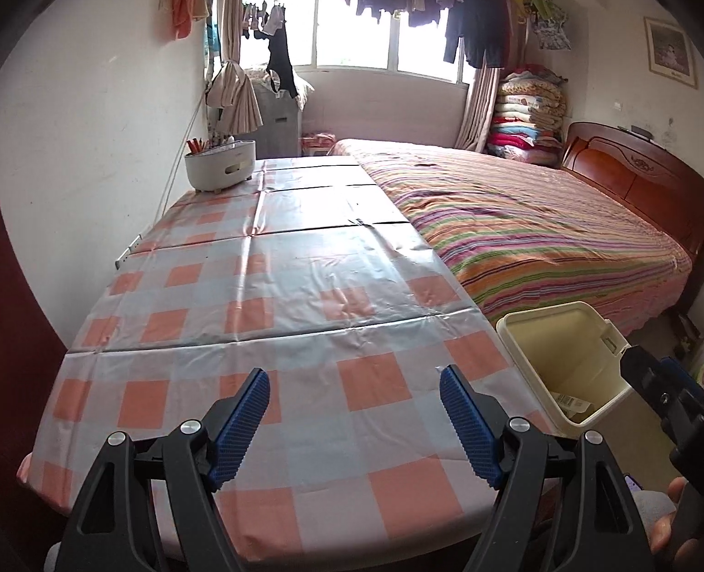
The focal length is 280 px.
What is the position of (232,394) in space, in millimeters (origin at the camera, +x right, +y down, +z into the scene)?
(-108, 96, 222)

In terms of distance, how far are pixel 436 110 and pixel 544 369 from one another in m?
2.93

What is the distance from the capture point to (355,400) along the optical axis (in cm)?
22.7

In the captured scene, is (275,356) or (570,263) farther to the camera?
(570,263)

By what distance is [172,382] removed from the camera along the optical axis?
0.733 feet

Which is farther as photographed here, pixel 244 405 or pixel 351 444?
pixel 351 444

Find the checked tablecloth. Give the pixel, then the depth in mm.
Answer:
(282, 296), 338 mm

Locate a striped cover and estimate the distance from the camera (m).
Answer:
(529, 222), 0.568 m

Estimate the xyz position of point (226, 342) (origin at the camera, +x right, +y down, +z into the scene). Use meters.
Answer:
(-0.133, 0.059, 0.272)

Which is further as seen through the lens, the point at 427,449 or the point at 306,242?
the point at 306,242

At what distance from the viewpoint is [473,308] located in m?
0.33

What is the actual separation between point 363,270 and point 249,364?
0.672 ft

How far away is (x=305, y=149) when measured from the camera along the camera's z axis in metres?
2.24

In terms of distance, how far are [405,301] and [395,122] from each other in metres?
2.76

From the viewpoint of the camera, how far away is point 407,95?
2337 mm

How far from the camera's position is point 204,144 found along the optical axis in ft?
2.17

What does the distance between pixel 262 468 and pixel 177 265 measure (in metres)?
0.35

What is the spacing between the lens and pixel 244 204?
0.60m

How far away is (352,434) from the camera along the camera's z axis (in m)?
0.20
